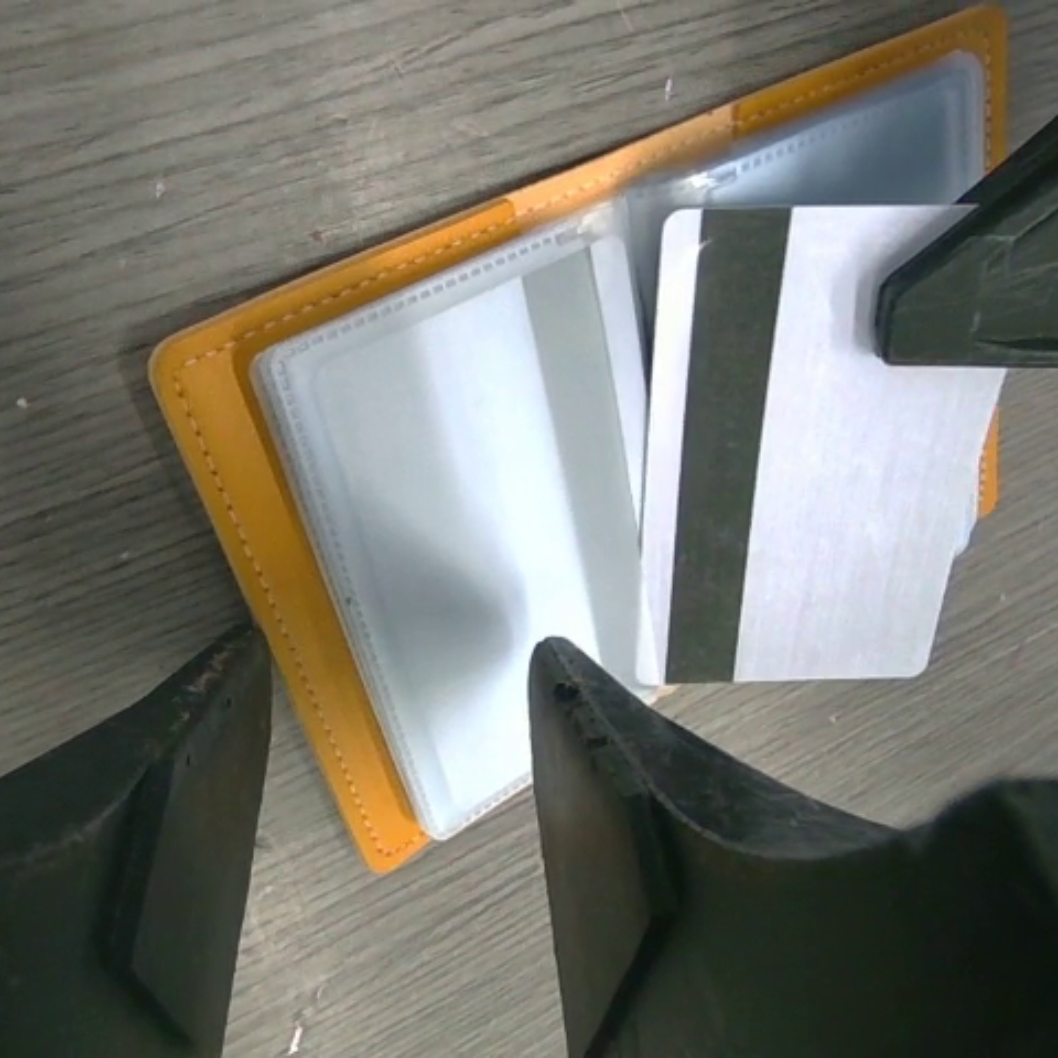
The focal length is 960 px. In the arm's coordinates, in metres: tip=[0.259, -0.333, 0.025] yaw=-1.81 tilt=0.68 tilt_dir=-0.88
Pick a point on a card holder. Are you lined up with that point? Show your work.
Card holder: pixel (206, 358)
Spot straight below the gripper: (394, 649)
Offset right in the picture ≈ -0.026 m
Offset up in the picture ≈ 0.047 m
Picture right, in the arm's axes = (cos(yaw), sin(yaw)) = (cos(-1.81), sin(-1.81)) = (-0.237, -0.972)
Picture up, in the arm's axes = (-sin(yaw), cos(yaw)) = (0.972, -0.237)
Move = offset right × picture right + offset up × picture up = -0.026 × (-0.237, -0.972) + 0.047 × (0.972, -0.237) = (0.052, 0.014) m
New position = tip + move = (0.259, -0.333) + (0.052, 0.014) = (0.311, -0.319) m
Distance to move = √(0.052² + 0.014²) = 0.054 m
Lined up (within 0.02 m)? 0.054 ≥ 0.02, so no
